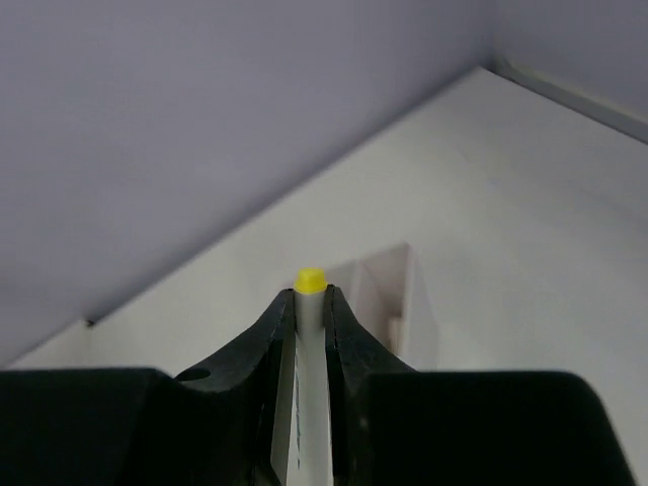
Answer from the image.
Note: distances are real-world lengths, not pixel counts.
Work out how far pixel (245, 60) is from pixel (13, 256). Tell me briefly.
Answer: Approximately 368 millimeters.
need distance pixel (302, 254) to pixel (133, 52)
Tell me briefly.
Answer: It comes to 284 millimeters.
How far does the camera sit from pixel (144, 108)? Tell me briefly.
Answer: The depth is 438 millimeters.
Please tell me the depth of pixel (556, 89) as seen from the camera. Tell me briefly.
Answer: Roughly 534 millimeters.
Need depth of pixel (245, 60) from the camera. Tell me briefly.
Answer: Looks like 451 millimeters.
